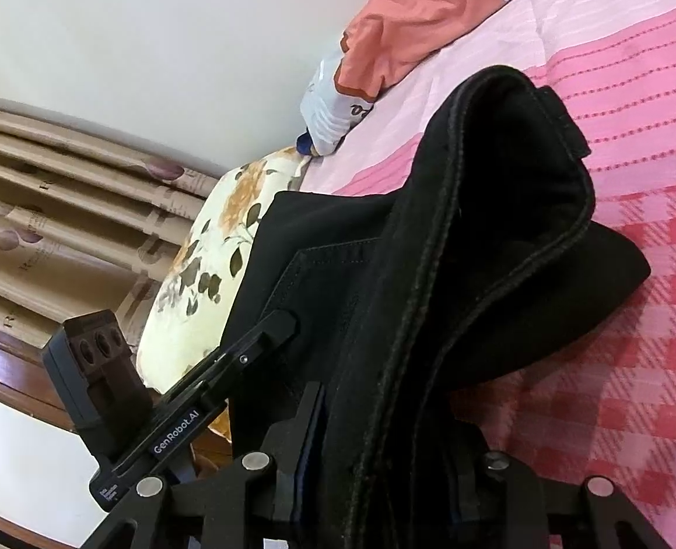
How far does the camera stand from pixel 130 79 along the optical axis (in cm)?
72.1

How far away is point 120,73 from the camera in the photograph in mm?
698

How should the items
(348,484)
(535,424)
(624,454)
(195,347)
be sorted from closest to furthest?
(348,484)
(624,454)
(535,424)
(195,347)

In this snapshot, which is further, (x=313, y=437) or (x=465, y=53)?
(x=465, y=53)

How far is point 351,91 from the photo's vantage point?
491 mm

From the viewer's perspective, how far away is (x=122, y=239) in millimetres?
957

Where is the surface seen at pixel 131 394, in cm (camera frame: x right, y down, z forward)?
(-14.2, 7.8, 20.5)

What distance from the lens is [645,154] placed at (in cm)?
11.8

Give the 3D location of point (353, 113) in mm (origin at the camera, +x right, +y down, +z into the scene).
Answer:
(21, -255, 528)

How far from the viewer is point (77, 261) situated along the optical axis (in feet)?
3.012

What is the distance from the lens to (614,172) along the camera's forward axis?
134 mm

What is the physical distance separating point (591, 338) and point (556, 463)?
0.186 feet

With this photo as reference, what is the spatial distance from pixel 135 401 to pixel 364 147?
16.36 inches

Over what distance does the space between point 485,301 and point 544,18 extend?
299mm

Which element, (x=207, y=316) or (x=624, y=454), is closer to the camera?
(x=624, y=454)

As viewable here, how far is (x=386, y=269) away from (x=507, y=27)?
0.336 m

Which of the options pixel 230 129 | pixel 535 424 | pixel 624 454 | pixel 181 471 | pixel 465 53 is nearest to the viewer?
pixel 624 454

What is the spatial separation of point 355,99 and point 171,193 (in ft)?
2.492

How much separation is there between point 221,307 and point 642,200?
0.667m

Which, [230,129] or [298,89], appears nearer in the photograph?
[298,89]

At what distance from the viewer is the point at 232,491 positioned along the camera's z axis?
6.4 centimetres

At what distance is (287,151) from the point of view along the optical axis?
0.705 metres

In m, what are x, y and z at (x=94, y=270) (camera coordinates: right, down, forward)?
(-0.764, -0.028, 0.936)
